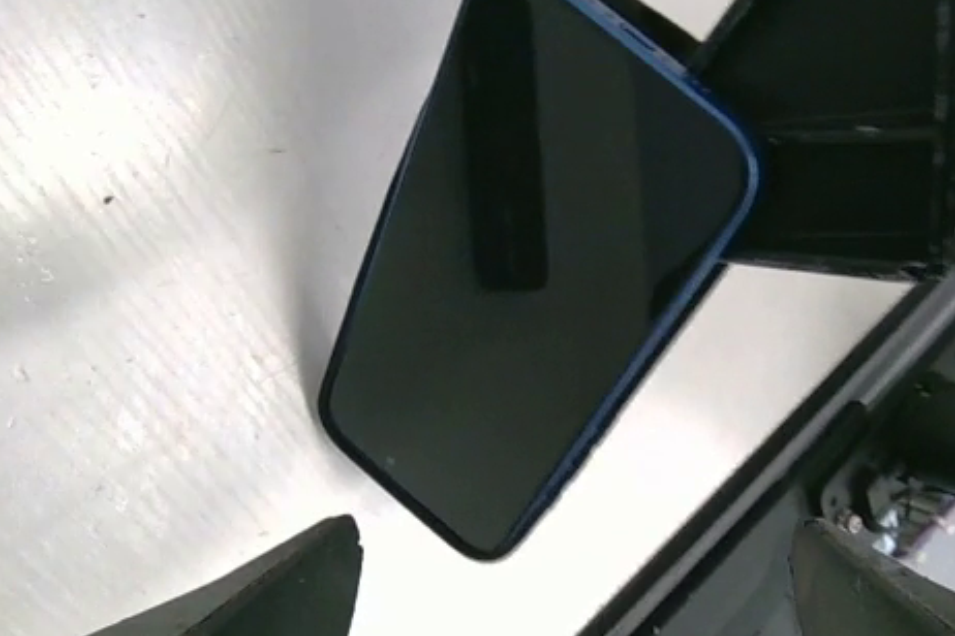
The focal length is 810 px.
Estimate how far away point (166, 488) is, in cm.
22.0
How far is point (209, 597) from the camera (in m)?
0.103
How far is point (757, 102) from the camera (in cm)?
14.6
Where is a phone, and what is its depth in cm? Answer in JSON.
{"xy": [571, 195], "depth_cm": 16.4}
